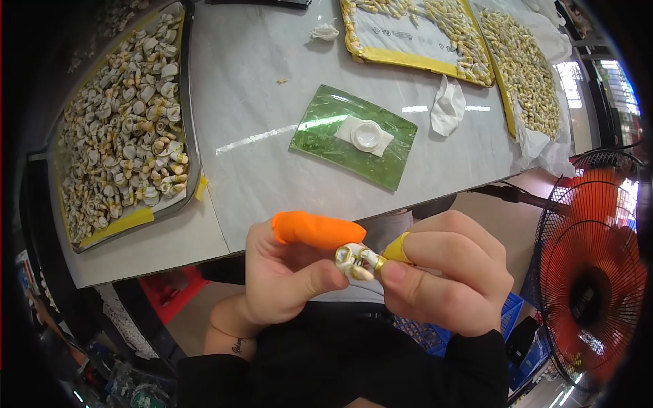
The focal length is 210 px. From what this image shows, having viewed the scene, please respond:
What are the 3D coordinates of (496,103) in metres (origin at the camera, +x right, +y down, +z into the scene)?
(0.223, -0.153, 0.191)

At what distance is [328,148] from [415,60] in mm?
140

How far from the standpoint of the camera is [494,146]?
0.667 feet

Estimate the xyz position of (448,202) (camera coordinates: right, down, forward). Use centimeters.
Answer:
(60.3, -6.0, 98.7)

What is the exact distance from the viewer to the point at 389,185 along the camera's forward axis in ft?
0.627

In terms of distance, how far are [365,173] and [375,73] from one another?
102mm

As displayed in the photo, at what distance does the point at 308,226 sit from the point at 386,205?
10.7 centimetres

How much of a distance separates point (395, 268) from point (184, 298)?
3.259ft

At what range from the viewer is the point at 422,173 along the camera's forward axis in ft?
0.645

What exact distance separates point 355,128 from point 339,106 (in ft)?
0.084

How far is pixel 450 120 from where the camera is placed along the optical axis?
18.1cm

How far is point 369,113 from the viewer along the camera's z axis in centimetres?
17.2

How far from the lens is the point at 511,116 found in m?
0.184

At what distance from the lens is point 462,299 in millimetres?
66

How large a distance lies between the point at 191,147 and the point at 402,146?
0.622 ft

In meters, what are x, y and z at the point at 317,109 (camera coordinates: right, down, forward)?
(-0.015, -0.092, 0.166)

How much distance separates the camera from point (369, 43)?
0.510 feet

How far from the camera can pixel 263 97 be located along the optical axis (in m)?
0.159
